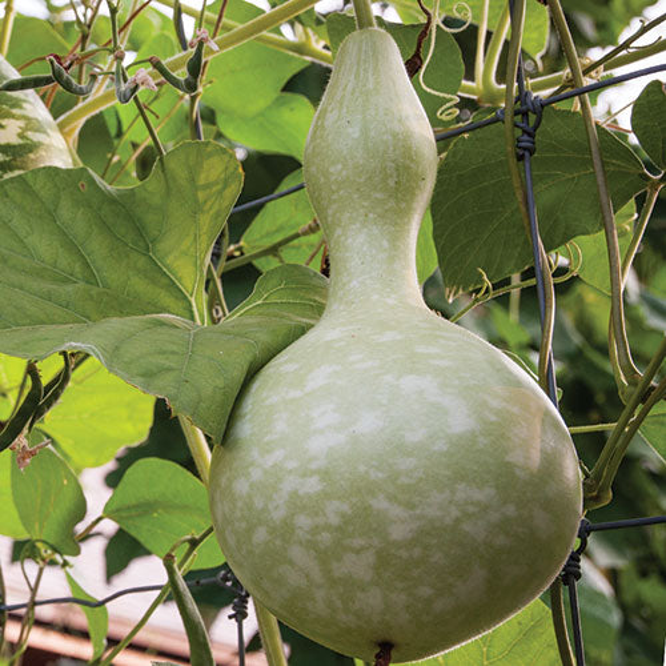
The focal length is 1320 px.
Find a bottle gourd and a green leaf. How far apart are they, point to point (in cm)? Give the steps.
Bottle gourd: at (386, 417), depth: about 55.5 cm
Green leaf: at (496, 208), depth: about 81.6 cm
Offset in the image plane: about 13.7 cm
Depth offset = 81.6 - 55.5 = 26.1 cm
Straight-line distance = sqrt(offset in the image plane^2 + depth offset^2) = sqrt(13.7^2 + 26.1^2) = 29.5 cm
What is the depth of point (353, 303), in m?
0.636
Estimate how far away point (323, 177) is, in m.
0.669
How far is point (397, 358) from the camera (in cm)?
57.5
